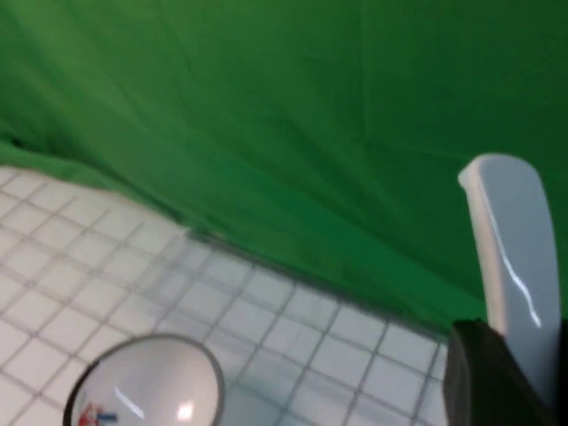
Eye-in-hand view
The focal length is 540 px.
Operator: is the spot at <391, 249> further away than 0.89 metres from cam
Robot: No.
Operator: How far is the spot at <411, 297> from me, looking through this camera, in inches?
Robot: About 18.7 inches.
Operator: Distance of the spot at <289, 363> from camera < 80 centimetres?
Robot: Yes.
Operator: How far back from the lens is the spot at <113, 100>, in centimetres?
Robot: About 55.4 centimetres.
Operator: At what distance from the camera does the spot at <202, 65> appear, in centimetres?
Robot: About 46.9 centimetres.
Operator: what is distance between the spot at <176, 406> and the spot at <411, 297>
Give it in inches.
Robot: About 8.6 inches.
